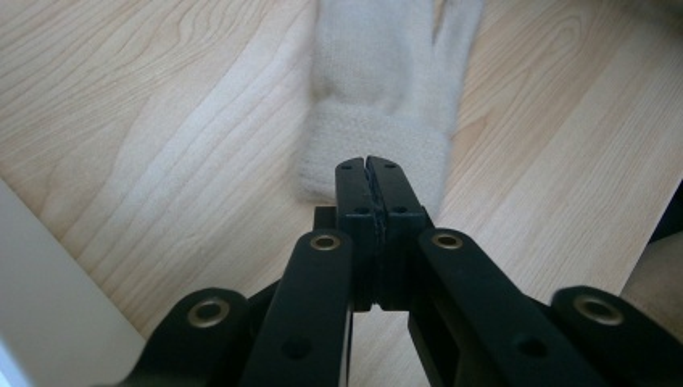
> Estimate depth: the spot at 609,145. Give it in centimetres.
22.2cm.
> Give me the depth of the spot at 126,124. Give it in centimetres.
About 17.4cm.
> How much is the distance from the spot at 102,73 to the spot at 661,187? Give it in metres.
~0.334m
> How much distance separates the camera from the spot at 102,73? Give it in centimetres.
Maybe 17.9cm.
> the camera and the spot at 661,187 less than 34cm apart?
yes
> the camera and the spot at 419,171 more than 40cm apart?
no
